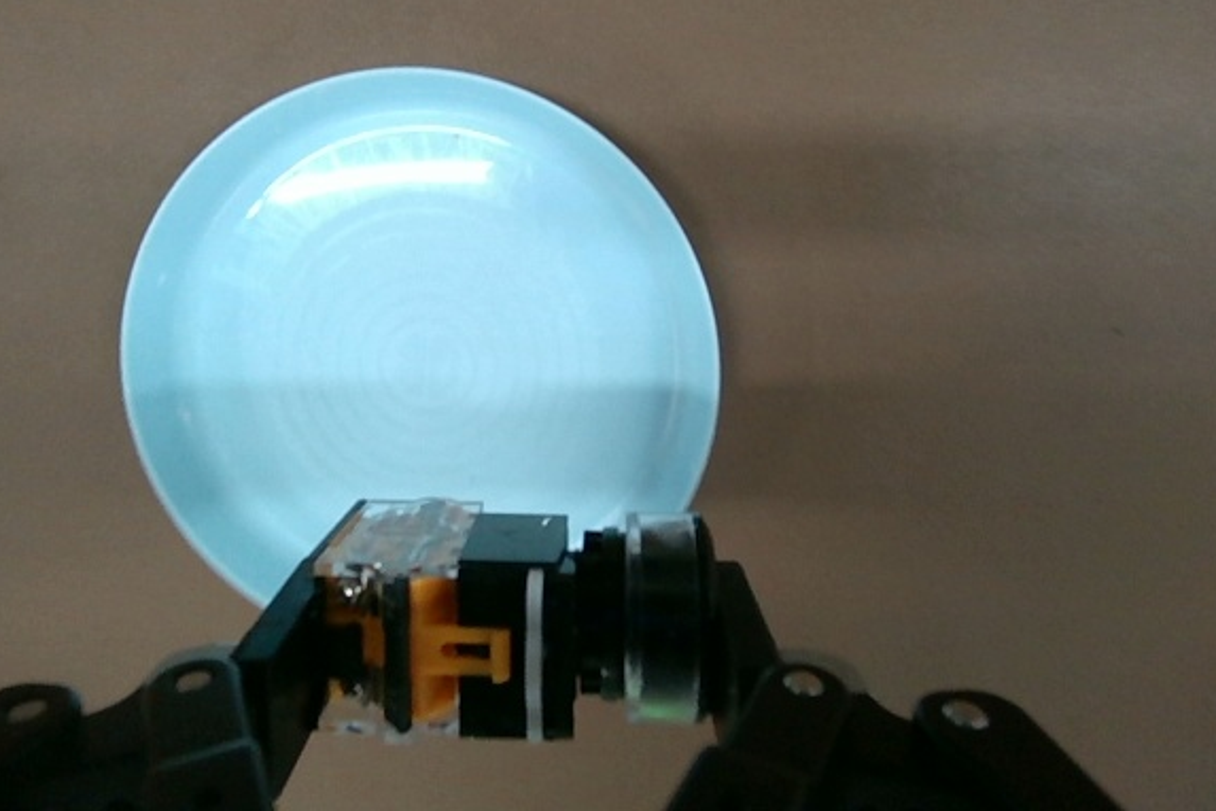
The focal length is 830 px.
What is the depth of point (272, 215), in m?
0.256
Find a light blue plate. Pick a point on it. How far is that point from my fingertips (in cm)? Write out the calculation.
Where the fingertips would meet: pixel (519, 621), depth: about 16.4 cm
Light blue plate: pixel (410, 289), depth: about 25.9 cm
Forward = object depth - fingertip depth = 25.9 - 16.4 = 9.5 cm
Right of the fingertips: about -4.0 cm
Down from the fingertips: about -6.9 cm
Straight-line distance = sqrt(forward^2 + right^2 + down^2) = sqrt(9.5^2 + (-4.0)^2 + (-6.9)^2) = 12.4 cm
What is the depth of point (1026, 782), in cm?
9.2
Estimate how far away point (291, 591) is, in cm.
14.0
